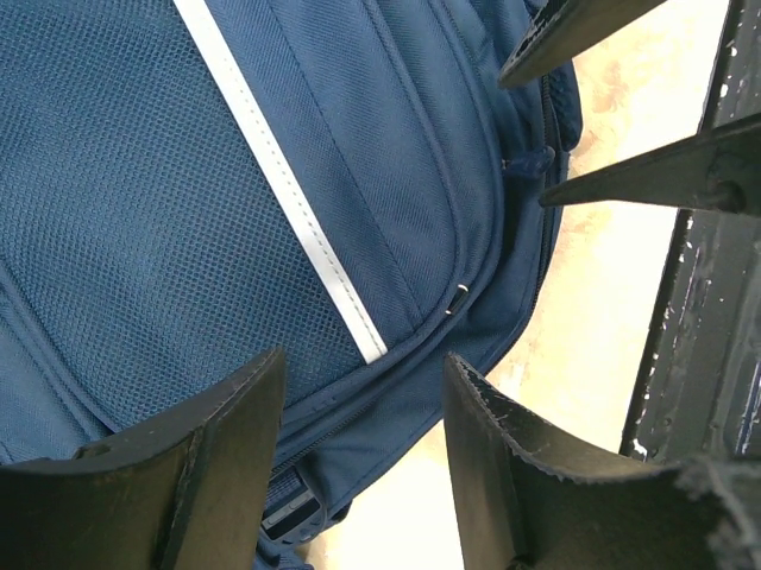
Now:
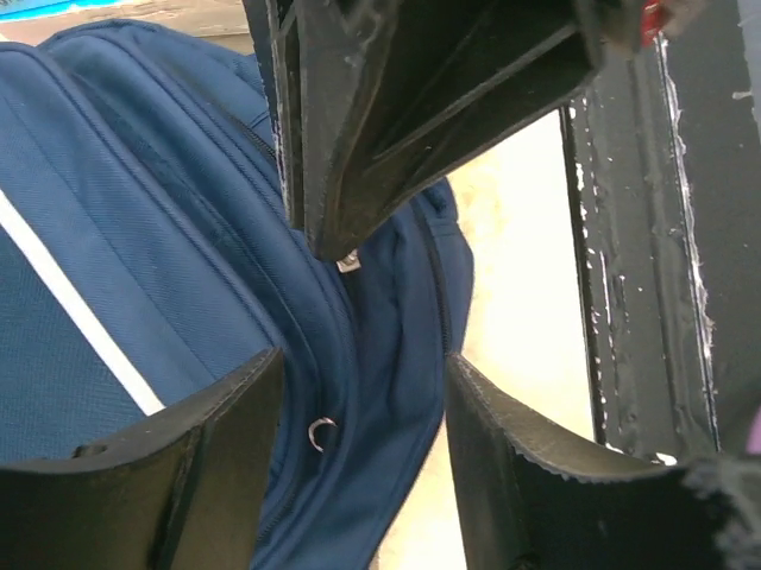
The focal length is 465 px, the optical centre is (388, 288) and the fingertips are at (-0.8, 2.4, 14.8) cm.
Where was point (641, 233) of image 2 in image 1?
[743, 244]
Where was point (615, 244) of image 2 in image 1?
[715, 245]
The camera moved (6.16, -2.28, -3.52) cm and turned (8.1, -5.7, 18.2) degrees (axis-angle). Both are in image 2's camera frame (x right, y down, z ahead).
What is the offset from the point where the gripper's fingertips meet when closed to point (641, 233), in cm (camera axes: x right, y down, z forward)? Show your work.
Match in image 1: (743, 244)
Lens distortion: small
Without the rotation = (743, 244) rotated by (-8.1, 5.7, -18.2) degrees = (789, 185)
Parallax in x = 789 - 641 = 148 px
Pixels from centre = 789 - 388 = 401 px
Depth = (focal length * move right - pixels from centre * move ahead) / parallax = (465 * 6.16 - 401 * (-3.52)) / 148 = (2864.4 - (-1411.52)) / 148 = 4275.92 / 148 = 28.9 cm
Right of the camera ~ 15.9 cm
Down from the camera ~ -3.5 cm
From the fingertips = (right, down, depth) - fingertips = (15.9, -3.5, 28.9) - (-0.8, 2.4, 14.8) = (16.7, -5.9, 14.1) cm
Would closing now pinch that exact spot? no
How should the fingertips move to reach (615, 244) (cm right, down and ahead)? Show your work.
Match in image 1: (715, 245)
Lens distortion: small
Without the rotation = (715, 245) rotated by (-8.1, 5.7, -18.2) degrees = (759, 196)
Parallax in x = 759 - 615 = 144 px
Pixels from centre = 759 - 388 = 371 px
Depth = (focal length * move right - pixels from centre * move ahead) / parallax = (465 * 6.16 - 371 * (-3.52)) / 144 = (2864.4 - (-1305.92)) / 144 = 4170.32 / 144 = 29.0 cm
Right of the camera ~ 14.3 cm
Down from the camera ~ -2.8 cm
From the fingertips = (right, down, depth) - fingertips = (14.3, -2.8, 29.0) - (-0.8, 2.4, 14.8) = (15.1, -5.2, 14.2) cm
Would closing now pinch that exact spot? no
